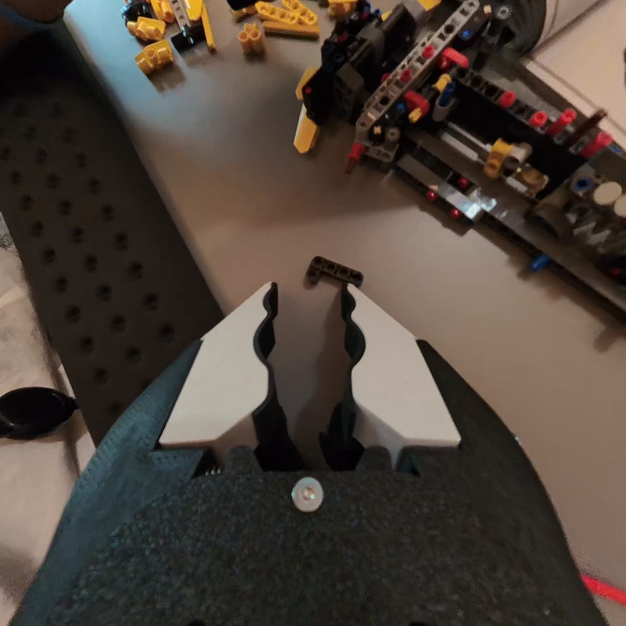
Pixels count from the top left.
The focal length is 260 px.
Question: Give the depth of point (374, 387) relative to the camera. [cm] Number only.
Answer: 7.6

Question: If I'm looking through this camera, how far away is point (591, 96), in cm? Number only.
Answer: 14.0

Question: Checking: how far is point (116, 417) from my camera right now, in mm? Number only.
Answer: 145

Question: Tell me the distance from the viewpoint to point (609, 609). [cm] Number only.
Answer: 12.0

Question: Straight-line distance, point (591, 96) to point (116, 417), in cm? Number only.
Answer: 31.1

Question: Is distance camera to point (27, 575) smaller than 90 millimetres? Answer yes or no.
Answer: No.

